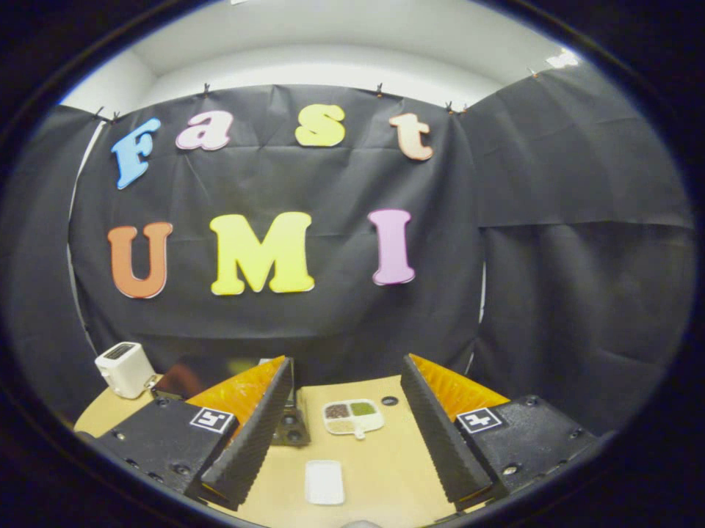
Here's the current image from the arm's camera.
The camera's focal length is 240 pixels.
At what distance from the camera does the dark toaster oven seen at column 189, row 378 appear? 640mm
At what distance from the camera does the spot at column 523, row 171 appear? 626mm
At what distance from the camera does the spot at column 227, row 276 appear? 728mm
